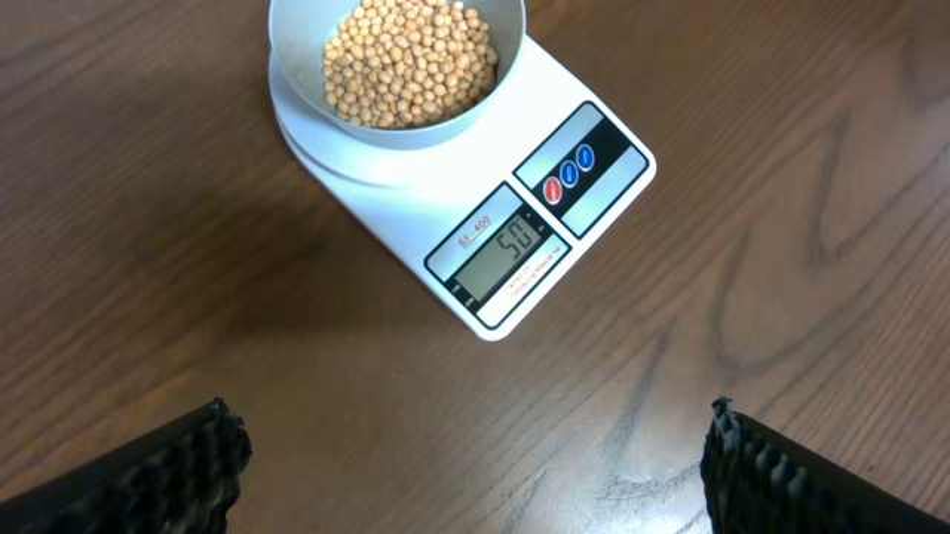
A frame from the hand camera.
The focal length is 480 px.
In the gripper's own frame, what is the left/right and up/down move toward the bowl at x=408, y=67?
To line the gripper up with the bowl at x=408, y=67 in its own frame, it should move 3.7 centimetres to the left and 5.5 centimetres up.
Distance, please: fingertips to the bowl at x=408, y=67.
It measures 21.2 centimetres.
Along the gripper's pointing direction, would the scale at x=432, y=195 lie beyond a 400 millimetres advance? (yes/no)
no
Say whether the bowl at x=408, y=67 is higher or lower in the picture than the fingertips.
In the picture, the bowl at x=408, y=67 appears higher than the fingertips.
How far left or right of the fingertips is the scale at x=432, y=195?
For the scale at x=432, y=195: 2.6 centimetres to the left.
